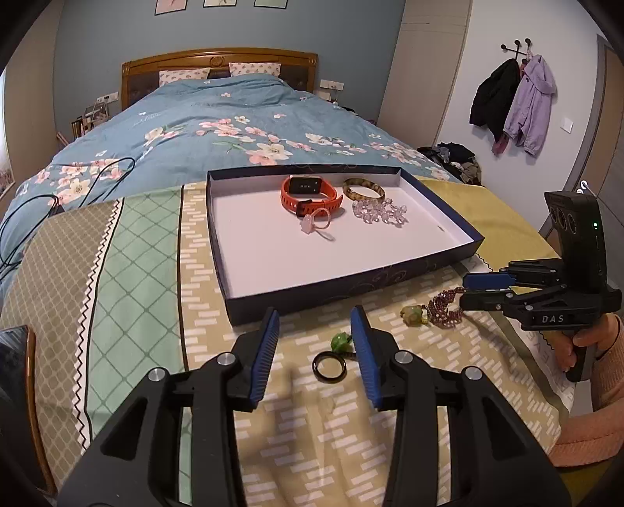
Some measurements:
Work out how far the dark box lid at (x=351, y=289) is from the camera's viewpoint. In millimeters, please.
182 millimeters.
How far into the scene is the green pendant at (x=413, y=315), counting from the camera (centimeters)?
17.7 centimeters.
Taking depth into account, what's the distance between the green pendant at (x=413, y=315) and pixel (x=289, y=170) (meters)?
0.226 meters.
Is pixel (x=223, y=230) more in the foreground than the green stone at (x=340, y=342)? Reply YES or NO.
NO.
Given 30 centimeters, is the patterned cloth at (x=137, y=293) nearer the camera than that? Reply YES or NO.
YES.
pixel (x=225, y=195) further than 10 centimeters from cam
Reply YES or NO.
YES.
